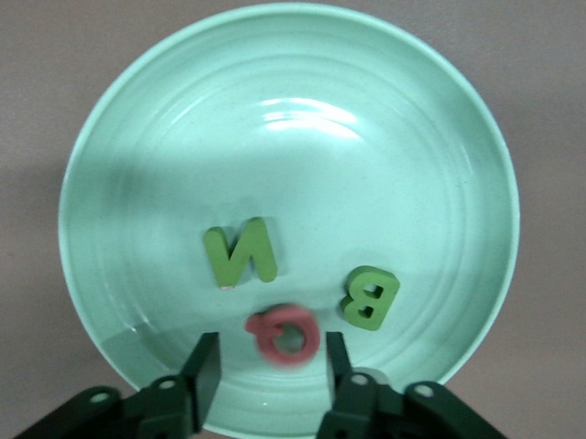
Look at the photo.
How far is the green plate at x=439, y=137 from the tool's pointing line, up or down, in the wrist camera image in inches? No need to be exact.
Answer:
4 inches up.
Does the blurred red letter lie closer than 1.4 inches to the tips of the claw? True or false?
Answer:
True.
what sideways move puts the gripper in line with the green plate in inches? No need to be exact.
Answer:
3 inches to the right.
